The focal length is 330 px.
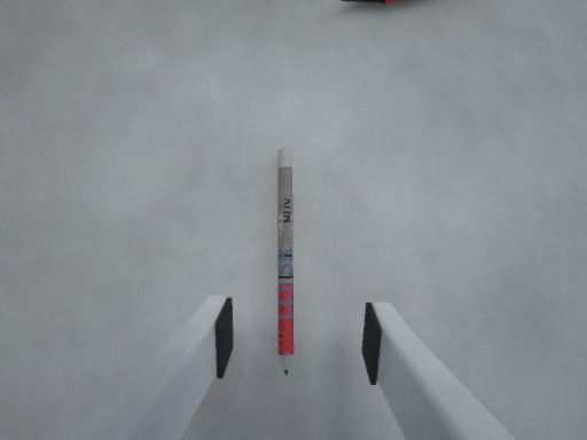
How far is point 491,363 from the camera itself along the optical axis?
182mm

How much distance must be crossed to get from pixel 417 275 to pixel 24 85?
0.253 metres

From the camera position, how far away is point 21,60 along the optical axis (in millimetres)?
193

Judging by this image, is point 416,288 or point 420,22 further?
point 420,22

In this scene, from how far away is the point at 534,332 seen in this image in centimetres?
18.6

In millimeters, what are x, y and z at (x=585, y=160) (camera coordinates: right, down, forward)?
(178, -36, 201)

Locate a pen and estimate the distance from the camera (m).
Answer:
(286,257), 0.177 m

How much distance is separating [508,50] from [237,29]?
17.1cm

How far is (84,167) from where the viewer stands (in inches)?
7.35

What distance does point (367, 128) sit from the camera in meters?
0.198

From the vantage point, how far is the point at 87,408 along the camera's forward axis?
170 millimetres

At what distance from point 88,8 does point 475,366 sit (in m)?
0.308

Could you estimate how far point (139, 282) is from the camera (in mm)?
180

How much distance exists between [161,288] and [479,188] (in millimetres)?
192

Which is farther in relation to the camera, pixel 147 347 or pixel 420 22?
pixel 420 22

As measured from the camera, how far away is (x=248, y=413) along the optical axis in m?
0.173

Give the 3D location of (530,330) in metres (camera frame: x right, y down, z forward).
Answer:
(0.134, 0.063, 0.186)
